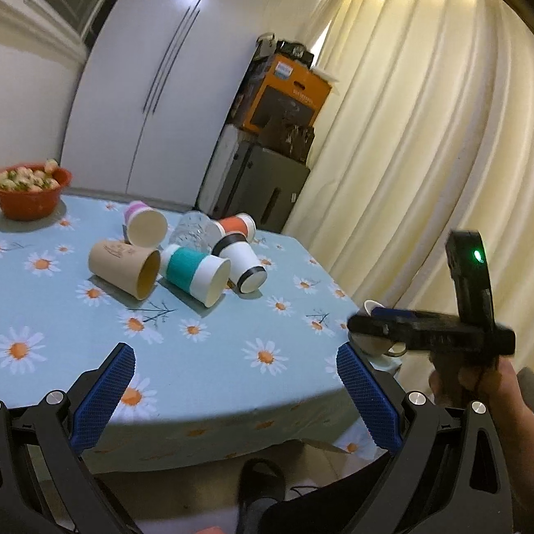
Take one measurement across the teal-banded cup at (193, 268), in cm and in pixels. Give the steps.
Real size ≈ 6.0 cm
Edge pixels: (187, 292), (199, 252)
Size in pixels = √((199 - 187)² + (292 - 252)²) = 42 px
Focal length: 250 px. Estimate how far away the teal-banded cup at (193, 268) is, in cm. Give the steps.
Depth = focal length × real size / size in pixels = 250 × 6.0 / 42 = 35.7 cm
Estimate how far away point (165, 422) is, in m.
0.21
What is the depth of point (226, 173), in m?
1.48
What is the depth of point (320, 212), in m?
1.31
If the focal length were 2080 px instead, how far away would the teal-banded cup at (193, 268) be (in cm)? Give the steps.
Depth = focal length × real size / size in pixels = 2080 × 6.0 / 42 = 297.1 cm
